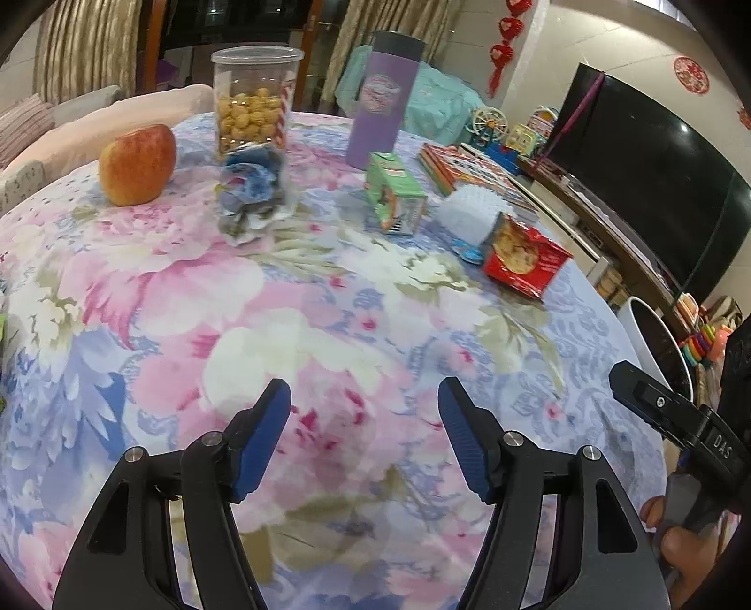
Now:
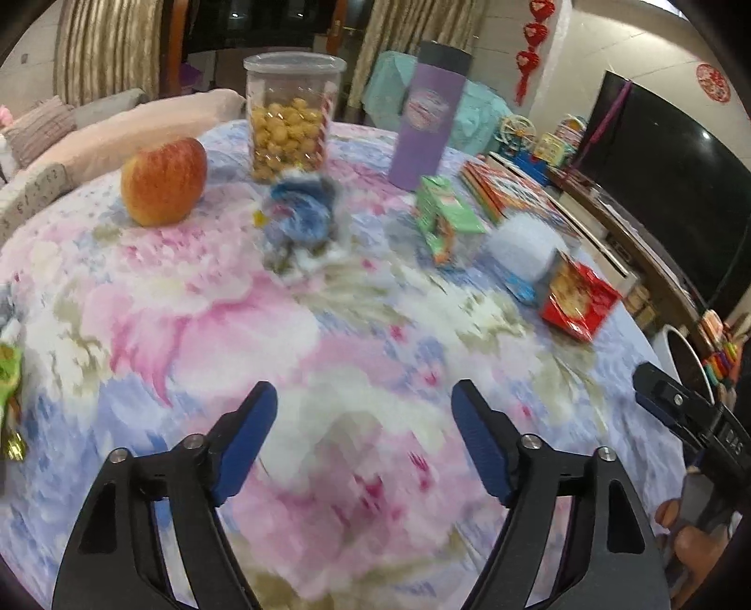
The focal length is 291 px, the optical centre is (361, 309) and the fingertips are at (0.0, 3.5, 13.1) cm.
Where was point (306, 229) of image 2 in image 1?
[255, 194]
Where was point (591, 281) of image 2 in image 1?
[537, 240]
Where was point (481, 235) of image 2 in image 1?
[424, 201]
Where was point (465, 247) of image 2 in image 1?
[409, 212]
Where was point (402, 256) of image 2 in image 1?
[351, 223]
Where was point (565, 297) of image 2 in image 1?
[510, 255]
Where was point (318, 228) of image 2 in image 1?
[266, 192]
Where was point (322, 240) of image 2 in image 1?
[270, 204]
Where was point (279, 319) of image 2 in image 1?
[230, 272]
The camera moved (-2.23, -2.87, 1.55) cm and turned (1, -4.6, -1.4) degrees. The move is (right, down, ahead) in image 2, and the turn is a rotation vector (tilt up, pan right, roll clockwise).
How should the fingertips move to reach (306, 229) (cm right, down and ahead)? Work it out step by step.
Same point in image 1: (255, 194)
Lens distortion: too large to triangulate
Depth by eye ~ 16.7 cm
Right of the camera ~ -3.3 cm
Down from the camera ~ -4.7 cm
Offset = (right, down, depth) - fingertips = (-3.3, -4.7, 16.7) - (0.0, 3.5, 13.1) = (-3.3, -8.2, 3.6) cm
Between the fingers? no
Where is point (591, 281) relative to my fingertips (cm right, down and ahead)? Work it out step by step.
Same point in image 1: (537, 240)
Lens distortion: too large to triangulate
Depth by eye ~ 18.6 cm
Right of the camera ~ 19.2 cm
Down from the camera ~ -2.3 cm
Offset = (right, down, depth) - fingertips = (19.2, -2.3, 18.6) - (0.0, 3.5, 13.1) = (19.2, -5.8, 5.5) cm
Between the fingers? no
